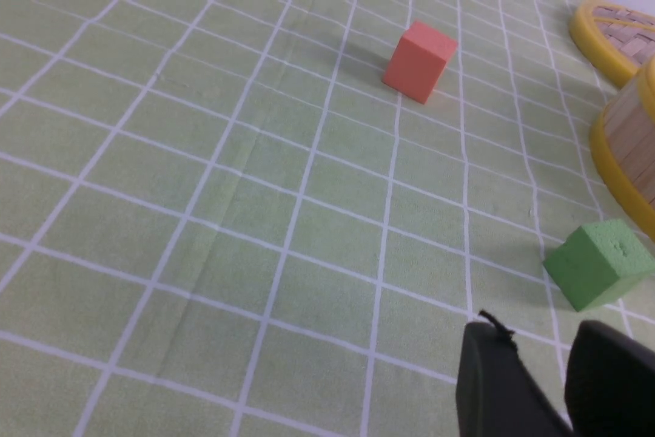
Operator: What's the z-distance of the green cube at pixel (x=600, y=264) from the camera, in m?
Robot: 0.280 m, roughly.
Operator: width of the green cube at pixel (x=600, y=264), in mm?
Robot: Best guess: 48 mm.
